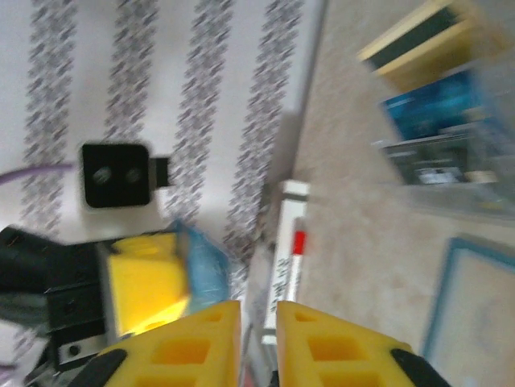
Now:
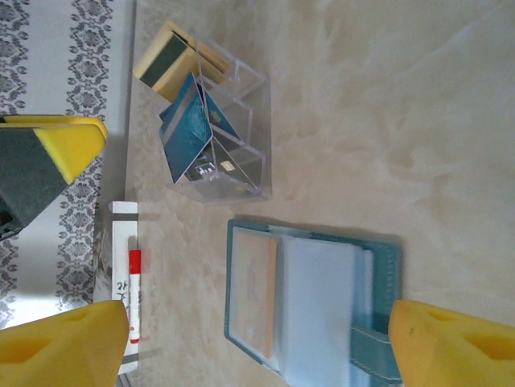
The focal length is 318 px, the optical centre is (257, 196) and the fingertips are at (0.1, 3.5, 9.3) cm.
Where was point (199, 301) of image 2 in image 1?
[381, 311]
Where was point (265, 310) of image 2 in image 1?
[504, 369]
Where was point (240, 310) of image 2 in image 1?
[454, 350]
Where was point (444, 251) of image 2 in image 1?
out of view
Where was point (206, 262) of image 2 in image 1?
[399, 272]
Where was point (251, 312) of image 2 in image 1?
[476, 360]
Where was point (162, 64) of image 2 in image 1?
[407, 42]
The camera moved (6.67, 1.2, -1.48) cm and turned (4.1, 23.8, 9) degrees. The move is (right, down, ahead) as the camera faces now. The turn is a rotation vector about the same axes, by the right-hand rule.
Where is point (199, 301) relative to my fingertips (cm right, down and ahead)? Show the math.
Same point in image 1: (381, 311)
Lens distortion: small
With the camera's turn undone = (381, 311) rotated by (-4.1, -23.8, -9) degrees = (262, 317)
Shift in x = 262 - 199 = 63 px
Pixels from centre = 262 - 257 = 5 px
Depth = (focal length * move right - pixels from centre * move ahead) / shift = (318 * 6.67 - 5 * (-1.48)) / 63 = (2121.06 - (-7.4)) / 63 = 2128.46 / 63 = 33.8 cm
Right of the camera = (x - centre x) * depth / focal length = (199 - 257) * 33.8 / 318 = -6.2 cm
Down from the camera = (y - centre y) * depth / focal length = (301 - 196) * 33.8 / 318 = 11.2 cm
Offset = (right, down, depth) - fingertips = (-6.2, 11.2, 33.8) - (0.1, 3.5, 9.3) = (-6.3, 7.7, 24.5) cm
If I closed now, would that point be between the fingertips? no
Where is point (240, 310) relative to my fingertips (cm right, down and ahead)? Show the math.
Same point in image 1: (454, 350)
Lens distortion: small
With the camera's turn undone = (454, 350) rotated by (-4.1, -23.8, -9) degrees = (325, 333)
Shift in x = 325 - 240 = 85 px
Pixels from centre = 325 - 257 = 68 px
Depth = (focal length * move right - pixels from centre * move ahead) / shift = (318 * 6.67 - 68 * (-1.48)) / 85 = (2121.06 - (-100.64)) / 85 = 2221.7 / 85 = 26.1 cm
Right of the camera = (x - centre x) * depth / focal length = (240 - 257) * 26.1 / 318 = -1.4 cm
Down from the camera = (y - centre y) * depth / focal length = (310 - 196) * 26.1 / 318 = 9.4 cm
Offset = (right, down, depth) - fingertips = (-1.4, 9.4, 26.1) - (0.1, 3.5, 9.3) = (-1.5, 5.9, 16.8) cm
If I closed now, would that point be between the fingertips? no
